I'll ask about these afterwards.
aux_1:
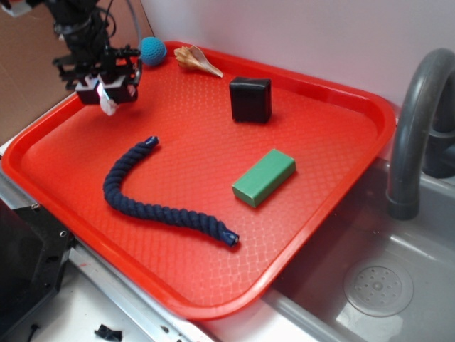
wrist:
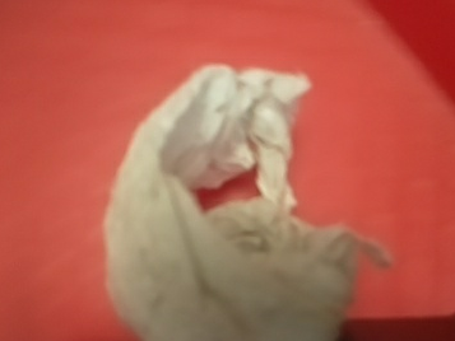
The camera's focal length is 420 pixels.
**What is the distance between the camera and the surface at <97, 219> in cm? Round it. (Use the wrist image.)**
9 centimeters

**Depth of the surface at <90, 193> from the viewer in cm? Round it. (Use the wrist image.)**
9 centimeters

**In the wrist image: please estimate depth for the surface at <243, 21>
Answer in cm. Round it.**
10 centimeters

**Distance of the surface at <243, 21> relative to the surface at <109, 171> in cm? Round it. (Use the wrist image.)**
4 centimeters

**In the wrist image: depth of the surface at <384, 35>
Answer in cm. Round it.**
10 centimeters

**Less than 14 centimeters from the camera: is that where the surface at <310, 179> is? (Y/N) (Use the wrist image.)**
Y

